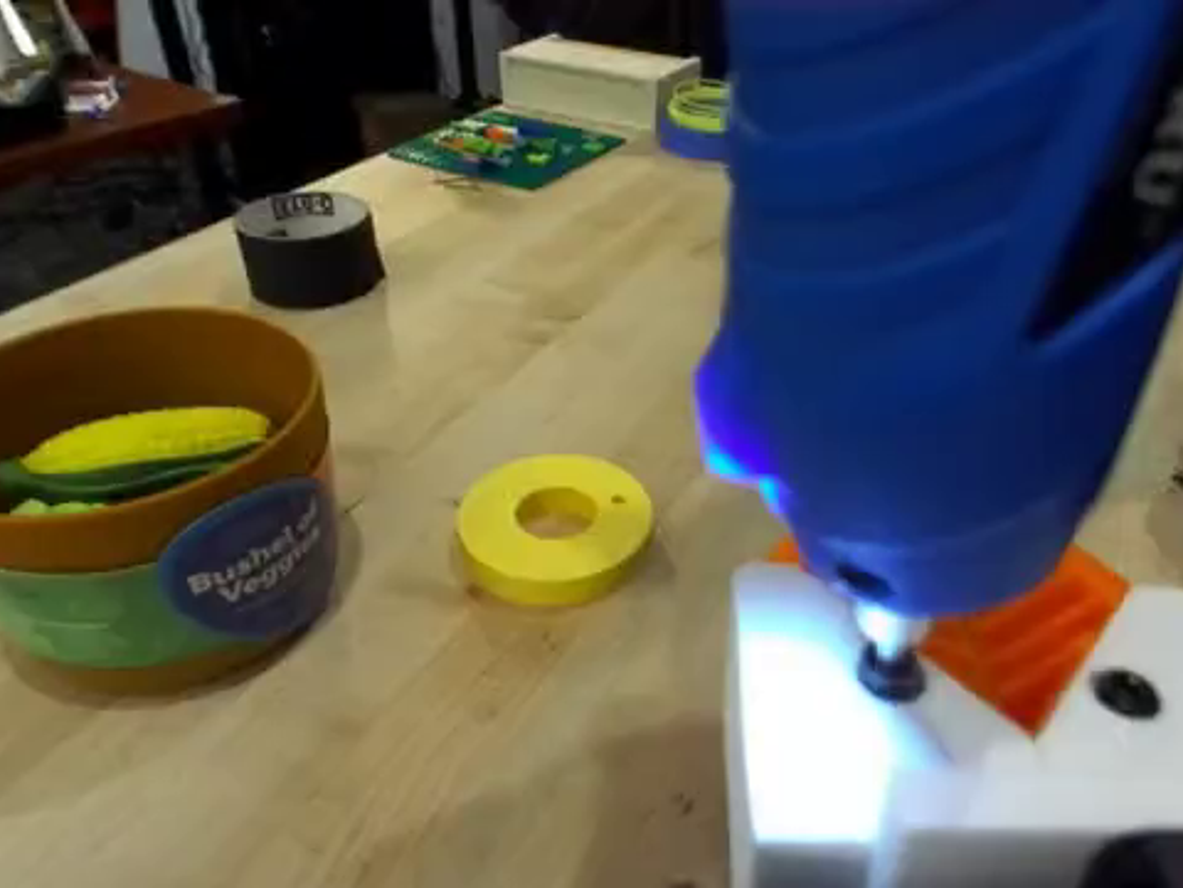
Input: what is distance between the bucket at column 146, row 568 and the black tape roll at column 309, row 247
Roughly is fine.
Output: 326 mm
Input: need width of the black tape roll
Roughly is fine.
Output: 84 mm
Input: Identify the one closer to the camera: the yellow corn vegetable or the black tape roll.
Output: the yellow corn vegetable
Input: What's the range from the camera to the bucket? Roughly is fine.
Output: 292 mm
